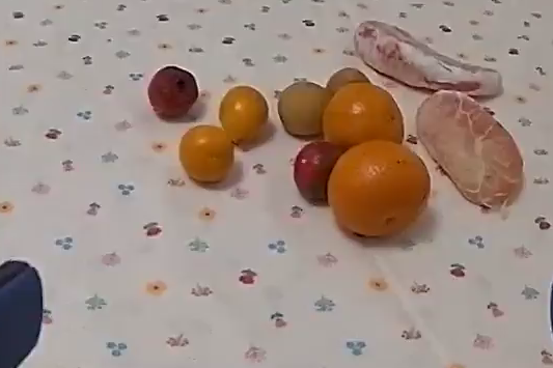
Relative to the peeled pomelo segment at (455, 129), is steering to the right a move away from or toward it?
A: toward B: away from
A
If the peeled pomelo segment at (455, 129) were shoved to the left across the picture, would it head toward the middle or the edge?
A: the edge B: the middle
B
Turn the image a quarter turn anticlockwise: which of the large orange at (381, 186) or the peeled pomelo segment at (455, 129) is then nearer the left-hand edge?
A: the large orange B: the peeled pomelo segment
B
Because of the large orange at (381, 186), which side of the frame is the risky lane, right or left?
A: right B: left
A
